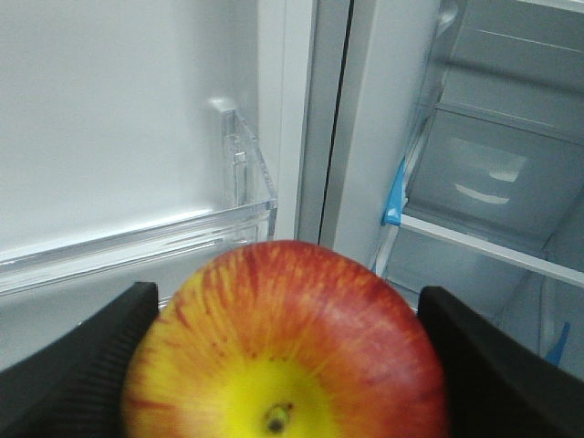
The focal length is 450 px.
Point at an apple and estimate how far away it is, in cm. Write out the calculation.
Pixel: (287, 351)
Endpoints: (143, 339), (428, 339)
Span in pixels = 428 − 143 = 285 px
True span ≈ 5.9 cm
Distance = focal length × true span ÷ span in pixels = 450 × 5.9 ÷ 285 = 9.3 cm
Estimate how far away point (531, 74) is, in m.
0.793
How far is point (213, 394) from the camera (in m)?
0.084
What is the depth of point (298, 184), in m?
0.337
